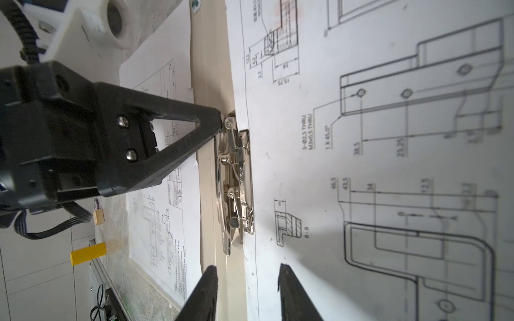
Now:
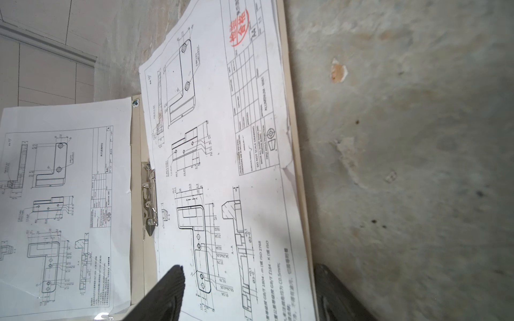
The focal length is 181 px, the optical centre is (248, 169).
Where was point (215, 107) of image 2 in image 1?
out of view
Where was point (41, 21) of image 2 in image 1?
out of view
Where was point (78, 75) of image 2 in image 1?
out of view
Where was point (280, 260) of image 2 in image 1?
out of view
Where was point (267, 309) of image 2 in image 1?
out of view
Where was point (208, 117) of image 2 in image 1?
out of view
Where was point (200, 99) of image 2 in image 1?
out of view
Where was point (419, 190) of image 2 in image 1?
out of view
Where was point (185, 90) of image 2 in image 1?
out of view
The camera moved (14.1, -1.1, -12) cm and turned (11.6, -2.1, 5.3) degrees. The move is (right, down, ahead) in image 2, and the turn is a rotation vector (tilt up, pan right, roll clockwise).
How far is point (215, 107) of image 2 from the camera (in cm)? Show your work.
In image 1: out of view, so can't triangulate
Depth ≈ 15.6 cm
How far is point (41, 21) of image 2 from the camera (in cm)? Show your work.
In image 1: out of view, so can't triangulate
Depth ≈ 50.7 cm
